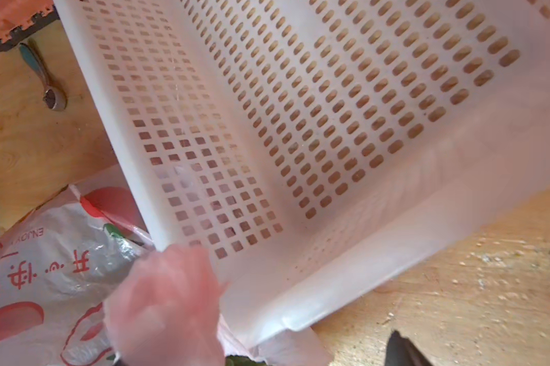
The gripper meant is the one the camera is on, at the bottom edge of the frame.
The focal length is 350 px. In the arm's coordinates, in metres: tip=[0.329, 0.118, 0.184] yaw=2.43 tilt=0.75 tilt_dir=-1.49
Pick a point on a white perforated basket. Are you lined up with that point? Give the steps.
White perforated basket: pixel (363, 43)
Spot straight below the gripper: (356, 294)
Offset right in the picture ≈ -0.030 m (measured in the arm's xy plane; from this camera angle, the point appears right of the landing spot)
Offset up in the picture ≈ 0.138 m
Picture right, in the arm's axes = (cos(yaw), sin(yaw)) = (cos(2.43), sin(2.43)) = (-0.757, 0.653)
Picture up, in the arm's axes = (-sin(yaw), cos(yaw)) = (-0.653, -0.757)
Move = offset right × picture right + offset up × picture up = -0.030 × (-0.757, 0.653) + 0.138 × (-0.653, -0.757) = (-0.067, -0.124) m
Goal = tip + move = (0.329, 0.118) + (-0.067, -0.124) = (0.262, -0.006) m
Length of the move = √((-0.067)² + (-0.124)²) = 0.141 m
Lined up (within 0.02 m)? 0.141 ≥ 0.02, so no
